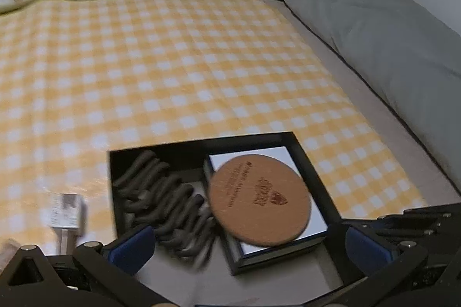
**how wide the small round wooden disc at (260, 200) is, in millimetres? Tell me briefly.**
97 mm or so.

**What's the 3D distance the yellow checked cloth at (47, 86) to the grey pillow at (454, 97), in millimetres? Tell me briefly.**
Close to 699 mm.

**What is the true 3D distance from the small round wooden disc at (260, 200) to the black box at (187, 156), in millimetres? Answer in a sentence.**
I get 85 mm.

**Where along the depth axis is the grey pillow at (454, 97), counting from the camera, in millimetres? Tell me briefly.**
456 mm or so.

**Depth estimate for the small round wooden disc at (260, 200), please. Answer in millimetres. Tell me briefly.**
Maybe 262 mm.

